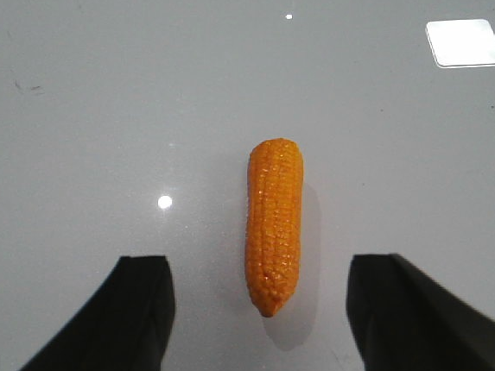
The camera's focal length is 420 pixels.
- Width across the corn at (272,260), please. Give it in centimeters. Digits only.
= 4
